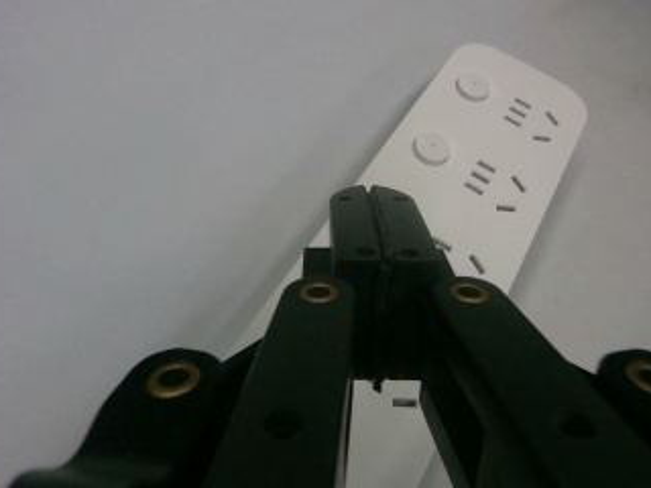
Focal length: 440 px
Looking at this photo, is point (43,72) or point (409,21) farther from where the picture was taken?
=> The farther one is point (409,21).
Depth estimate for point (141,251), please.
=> The depth is 18.2 cm.
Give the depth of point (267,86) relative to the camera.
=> Point (267,86) sits about 22.7 cm away.
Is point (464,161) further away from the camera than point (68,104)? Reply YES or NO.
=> NO
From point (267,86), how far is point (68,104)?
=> Straight line: 9.4 cm.
